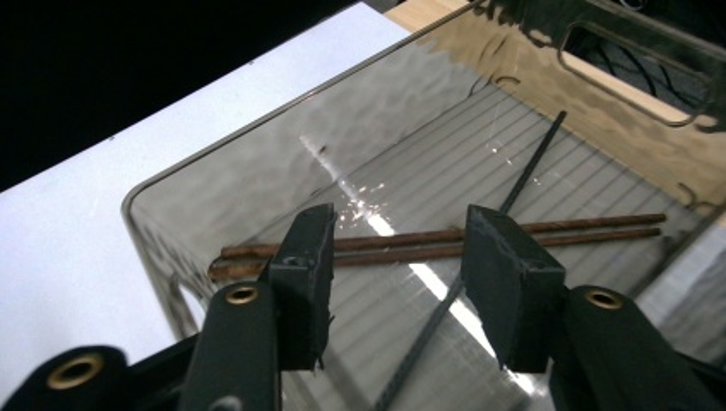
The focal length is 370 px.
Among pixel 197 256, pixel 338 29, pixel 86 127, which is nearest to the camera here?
pixel 197 256

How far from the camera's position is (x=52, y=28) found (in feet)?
0.849

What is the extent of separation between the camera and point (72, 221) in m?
0.247

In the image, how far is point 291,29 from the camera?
0.346 metres

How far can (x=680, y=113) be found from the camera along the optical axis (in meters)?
0.200

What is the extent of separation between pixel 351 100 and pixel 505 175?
0.108 meters

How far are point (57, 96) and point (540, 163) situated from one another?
348 millimetres

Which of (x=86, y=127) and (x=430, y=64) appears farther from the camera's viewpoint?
(x=86, y=127)

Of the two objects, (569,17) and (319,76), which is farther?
(319,76)

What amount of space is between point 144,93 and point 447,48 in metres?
0.243

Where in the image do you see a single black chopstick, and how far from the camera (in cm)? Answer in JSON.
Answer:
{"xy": [529, 172], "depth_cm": 23.0}

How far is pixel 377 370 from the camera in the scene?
0.182 meters

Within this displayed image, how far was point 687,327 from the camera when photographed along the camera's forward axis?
0.180 metres

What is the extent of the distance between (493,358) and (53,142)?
339mm

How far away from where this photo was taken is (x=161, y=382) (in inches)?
2.50

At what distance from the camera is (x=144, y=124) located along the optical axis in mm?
292

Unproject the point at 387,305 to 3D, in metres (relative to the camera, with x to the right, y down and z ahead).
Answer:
(0.014, 0.052, 0.198)

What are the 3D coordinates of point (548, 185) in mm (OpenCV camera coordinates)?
(114, -13, 227)
